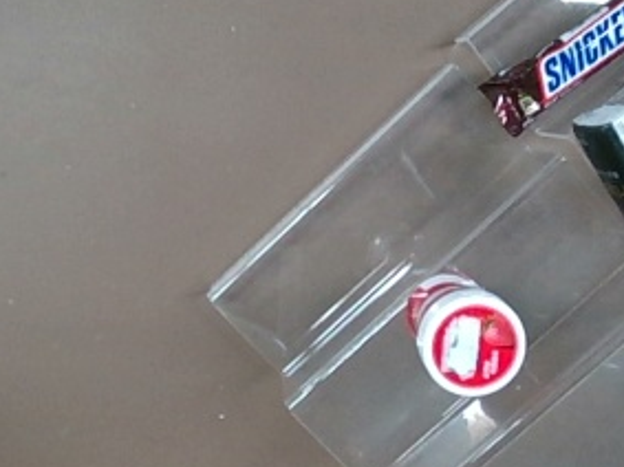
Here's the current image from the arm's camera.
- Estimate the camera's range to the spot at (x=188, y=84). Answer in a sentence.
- The depth of the spot at (x=188, y=84) is 59.7 cm.
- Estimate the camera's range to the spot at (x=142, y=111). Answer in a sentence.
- The depth of the spot at (x=142, y=111) is 59.8 cm.
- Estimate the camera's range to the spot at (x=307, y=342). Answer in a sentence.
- The depth of the spot at (x=307, y=342) is 61.1 cm.
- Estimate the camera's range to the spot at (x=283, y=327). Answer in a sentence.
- The depth of the spot at (x=283, y=327) is 61.2 cm.
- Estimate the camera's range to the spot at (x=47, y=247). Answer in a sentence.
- The depth of the spot at (x=47, y=247) is 60.9 cm.
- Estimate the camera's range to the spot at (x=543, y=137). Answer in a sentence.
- The depth of the spot at (x=543, y=137) is 58.6 cm.
